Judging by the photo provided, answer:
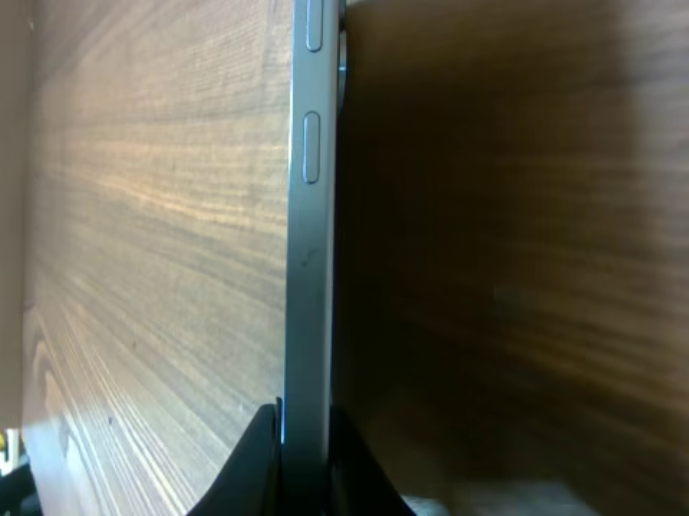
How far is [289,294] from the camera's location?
72 mm

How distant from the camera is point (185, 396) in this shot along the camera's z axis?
21.5cm

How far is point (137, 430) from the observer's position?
26.9cm

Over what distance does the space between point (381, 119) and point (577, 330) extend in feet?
0.23

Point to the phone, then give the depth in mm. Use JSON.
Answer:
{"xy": [310, 215], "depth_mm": 72}

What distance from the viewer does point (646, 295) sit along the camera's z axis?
0.265 feet

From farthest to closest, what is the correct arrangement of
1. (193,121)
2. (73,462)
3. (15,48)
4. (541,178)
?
(15,48)
(73,462)
(193,121)
(541,178)

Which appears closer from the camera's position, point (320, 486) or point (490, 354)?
point (320, 486)

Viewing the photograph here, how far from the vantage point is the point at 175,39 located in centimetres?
22.6

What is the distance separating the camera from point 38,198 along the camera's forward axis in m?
0.54

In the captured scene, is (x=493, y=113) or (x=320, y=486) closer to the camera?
(x=320, y=486)

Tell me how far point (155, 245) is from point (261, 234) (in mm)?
105

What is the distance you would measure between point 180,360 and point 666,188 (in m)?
0.20

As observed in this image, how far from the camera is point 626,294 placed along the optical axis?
0.08 metres

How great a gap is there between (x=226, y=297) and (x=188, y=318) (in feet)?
0.13

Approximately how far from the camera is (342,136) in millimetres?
134

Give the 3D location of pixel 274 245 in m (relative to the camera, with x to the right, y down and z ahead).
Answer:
(-0.024, -0.004, 0.161)

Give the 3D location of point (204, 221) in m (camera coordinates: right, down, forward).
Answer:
(-0.062, -0.016, 0.201)
